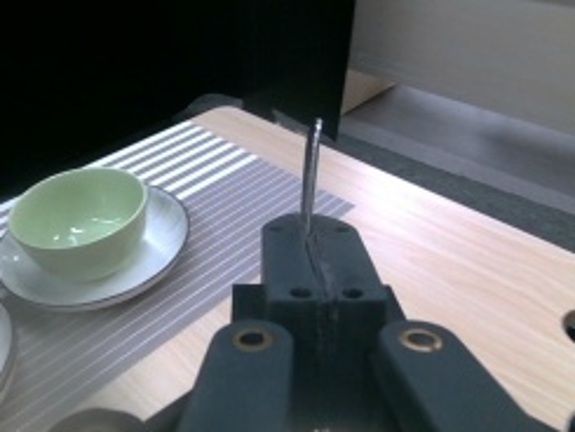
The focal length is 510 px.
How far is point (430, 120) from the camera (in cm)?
203.0
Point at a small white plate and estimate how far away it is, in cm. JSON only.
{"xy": [62, 294], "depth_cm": 45.3}
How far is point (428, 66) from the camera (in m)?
1.678
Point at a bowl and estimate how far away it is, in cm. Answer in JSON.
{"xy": [78, 212], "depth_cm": 50.7}
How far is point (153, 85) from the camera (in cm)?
176.7
